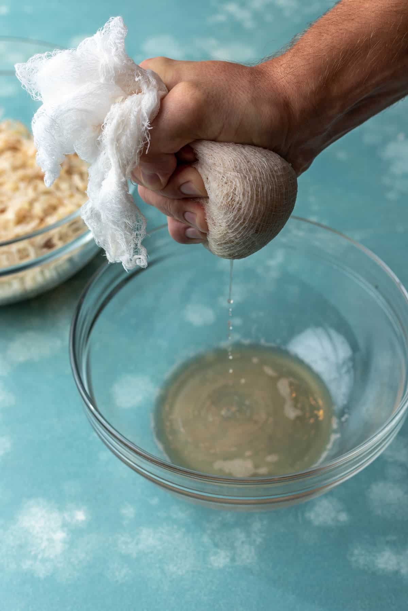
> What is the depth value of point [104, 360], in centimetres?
78.4 centimetres
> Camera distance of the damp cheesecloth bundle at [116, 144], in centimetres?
56.6 centimetres
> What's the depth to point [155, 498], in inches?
28.5 inches
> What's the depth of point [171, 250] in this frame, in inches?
33.2 inches
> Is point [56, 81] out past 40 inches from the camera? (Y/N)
N
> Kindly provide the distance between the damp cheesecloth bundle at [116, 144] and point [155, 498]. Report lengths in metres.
0.292 metres
